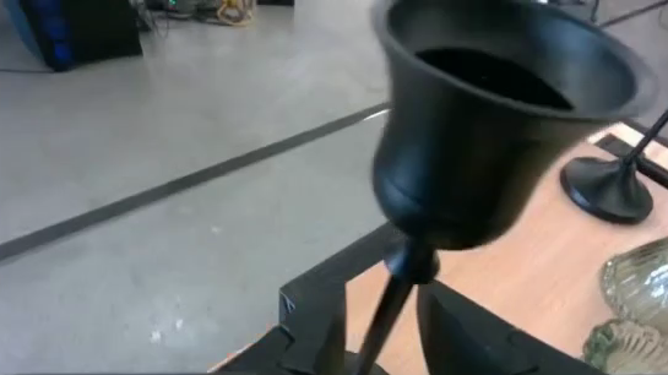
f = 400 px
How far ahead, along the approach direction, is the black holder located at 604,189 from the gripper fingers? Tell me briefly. 18.6 cm from the fingertips.
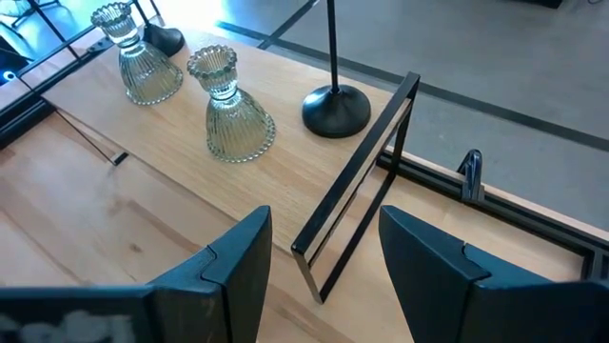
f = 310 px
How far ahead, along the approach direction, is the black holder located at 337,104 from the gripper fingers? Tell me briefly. 20.3 cm from the fingertips.
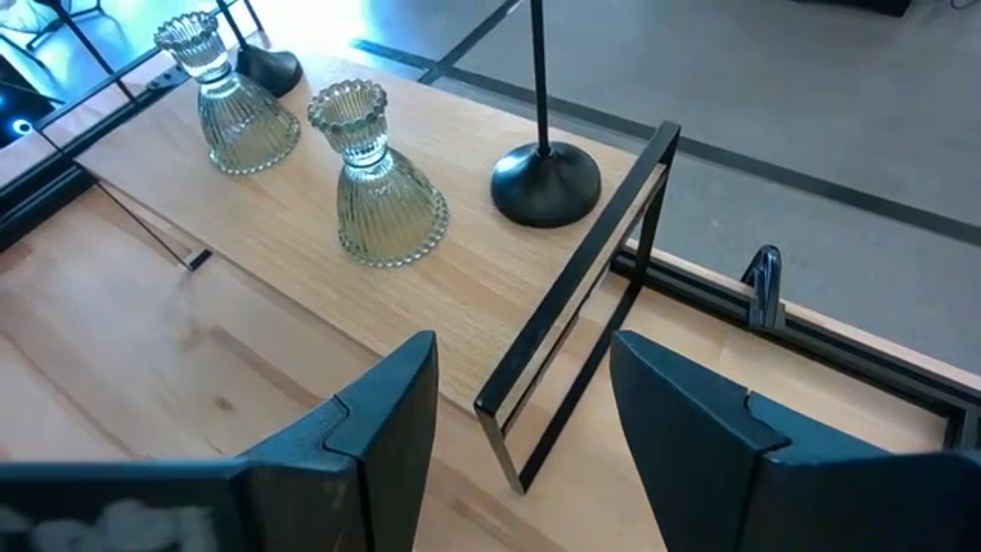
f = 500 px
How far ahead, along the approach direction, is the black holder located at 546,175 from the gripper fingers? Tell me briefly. 20.2 cm from the fingertips.
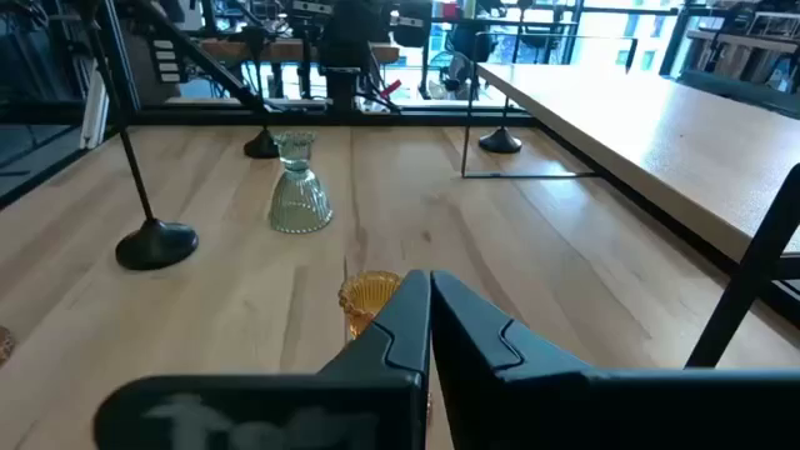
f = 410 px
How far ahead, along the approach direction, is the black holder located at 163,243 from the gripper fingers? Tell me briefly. 24.1 cm from the fingertips.
